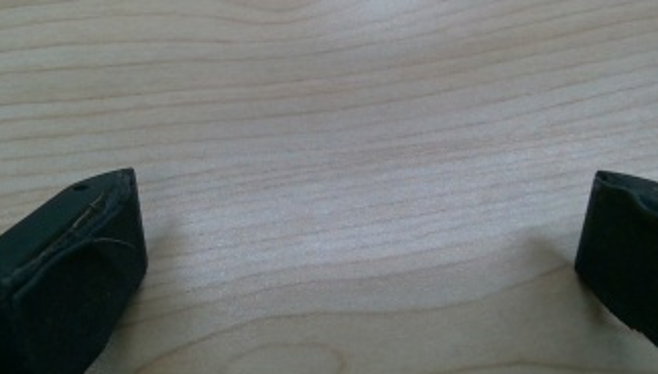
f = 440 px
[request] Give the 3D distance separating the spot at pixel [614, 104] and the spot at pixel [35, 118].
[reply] 148 mm
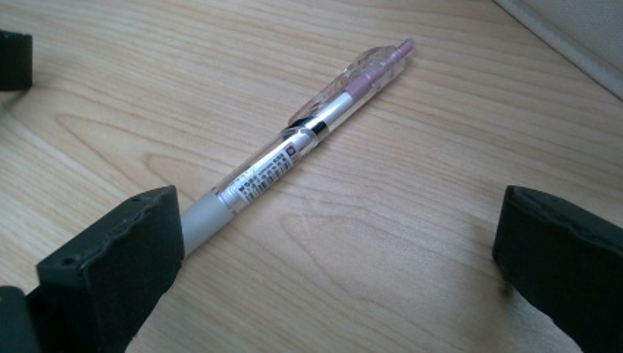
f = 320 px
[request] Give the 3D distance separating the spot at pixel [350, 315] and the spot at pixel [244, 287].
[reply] 32 mm
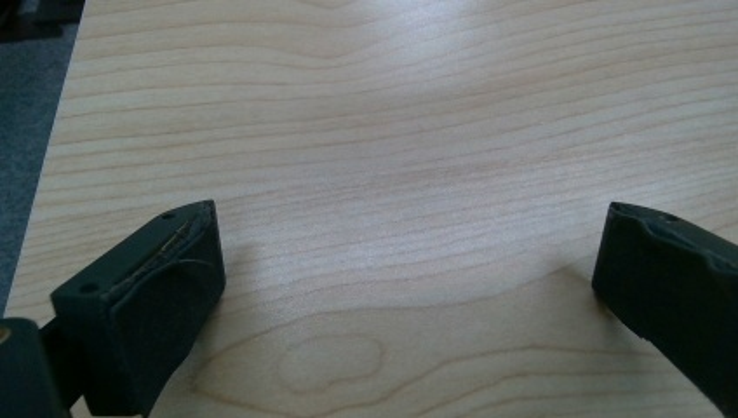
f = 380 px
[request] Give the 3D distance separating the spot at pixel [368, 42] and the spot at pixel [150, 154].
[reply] 79 mm
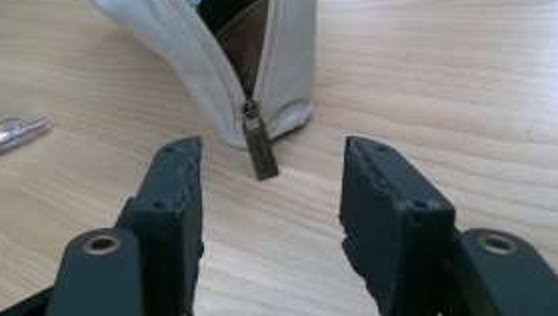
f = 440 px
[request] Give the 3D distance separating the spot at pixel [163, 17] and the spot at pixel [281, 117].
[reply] 70 mm
